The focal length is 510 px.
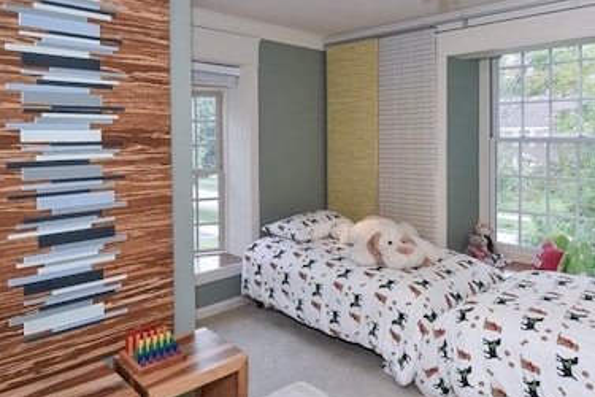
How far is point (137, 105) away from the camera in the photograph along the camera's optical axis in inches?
89.7

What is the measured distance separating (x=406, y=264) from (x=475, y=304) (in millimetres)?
748

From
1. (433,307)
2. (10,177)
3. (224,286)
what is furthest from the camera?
(224,286)

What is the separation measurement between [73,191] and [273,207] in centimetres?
264

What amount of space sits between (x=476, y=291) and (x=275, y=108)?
91.6 inches

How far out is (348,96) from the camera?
4853 millimetres

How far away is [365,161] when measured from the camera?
15.5 ft

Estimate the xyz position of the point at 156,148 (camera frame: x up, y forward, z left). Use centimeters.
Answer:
(23, 235, 65)

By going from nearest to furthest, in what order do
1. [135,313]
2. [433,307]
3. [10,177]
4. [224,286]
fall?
[10,177]
[135,313]
[433,307]
[224,286]

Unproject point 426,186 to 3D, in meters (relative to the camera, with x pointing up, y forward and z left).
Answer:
(0.09, 4.32, -1.06)

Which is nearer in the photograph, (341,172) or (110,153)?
(110,153)

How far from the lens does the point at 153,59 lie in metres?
2.34

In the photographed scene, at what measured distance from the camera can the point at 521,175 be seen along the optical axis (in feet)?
14.7

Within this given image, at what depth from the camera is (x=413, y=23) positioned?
4.38 metres

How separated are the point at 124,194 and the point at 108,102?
1.29ft

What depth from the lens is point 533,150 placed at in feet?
14.3

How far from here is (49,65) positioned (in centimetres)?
199

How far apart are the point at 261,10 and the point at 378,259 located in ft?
6.84

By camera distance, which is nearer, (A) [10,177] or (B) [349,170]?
(A) [10,177]

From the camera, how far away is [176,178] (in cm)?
245

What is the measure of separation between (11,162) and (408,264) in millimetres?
2432

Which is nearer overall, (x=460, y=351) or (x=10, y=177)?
(x=10, y=177)

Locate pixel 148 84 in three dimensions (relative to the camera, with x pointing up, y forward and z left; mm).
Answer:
(504, 2319, 671)
